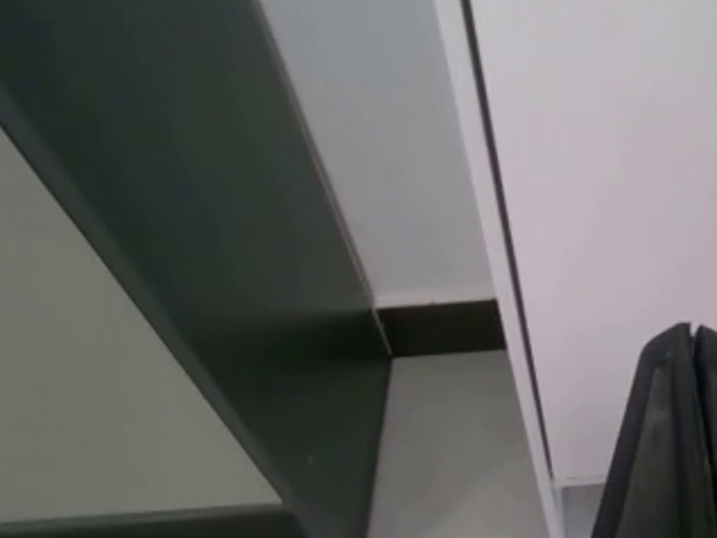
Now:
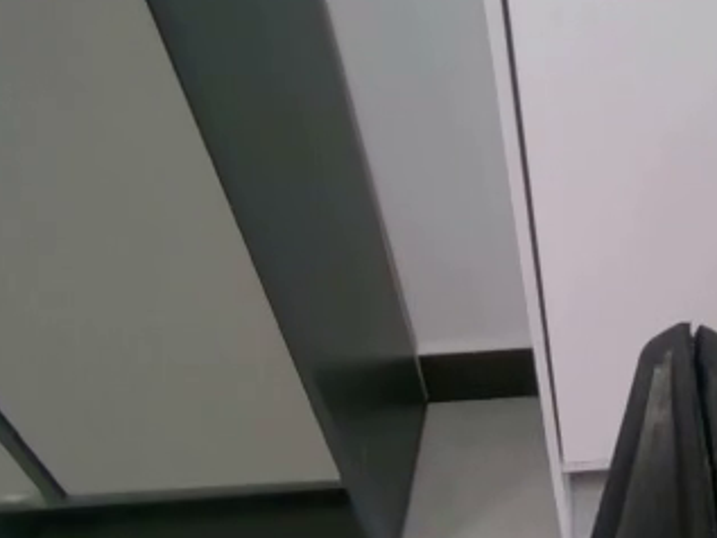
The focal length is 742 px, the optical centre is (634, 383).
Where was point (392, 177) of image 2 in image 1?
[325, 97]
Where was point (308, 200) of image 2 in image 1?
[201, 158]
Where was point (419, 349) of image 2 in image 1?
[377, 301]
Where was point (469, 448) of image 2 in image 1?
[442, 417]
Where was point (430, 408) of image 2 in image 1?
[396, 364]
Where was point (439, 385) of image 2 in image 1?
[405, 339]
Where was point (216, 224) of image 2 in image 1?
[50, 228]
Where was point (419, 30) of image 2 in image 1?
out of view
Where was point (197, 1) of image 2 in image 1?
out of view
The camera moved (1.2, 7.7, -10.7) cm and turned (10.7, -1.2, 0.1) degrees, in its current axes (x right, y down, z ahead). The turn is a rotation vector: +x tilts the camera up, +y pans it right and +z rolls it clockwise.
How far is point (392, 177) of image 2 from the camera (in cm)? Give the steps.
Same point in image 1: (325, 97)
Lens distortion: small
With the camera's turn undone = (325, 97) rotated by (-10.7, 1.2, -0.1) degrees = (358, 249)
Parallax in y = 249 - 177 = 72 px
Pixels from centre = 249 - 383 = -134 px
Depth = (focal length * move down - pixels from centre * move ahead) / parallax = (742 * 7.7 - (-134) * (-10.7)) / 72 = (5713.4 - 1433.8) / 72 = 4279.6 / 72 = 59.4 cm
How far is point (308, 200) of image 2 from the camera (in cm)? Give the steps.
Same point in image 1: (201, 158)
Lens distortion: small
With the camera's turn undone = (201, 158) rotated by (-10.7, 1.2, -0.1) degrees = (237, 305)
Parallax in y = 305 - 200 = 105 px
Pixels from centre = 305 - 383 = -78 px
Depth = (focal length * move down - pixels from centre * move ahead) / parallax = (742 * 7.7 - (-78) * (-10.7)) / 105 = (5713.4 - 834.6) / 105 = 4878.8 / 105 = 46.5 cm
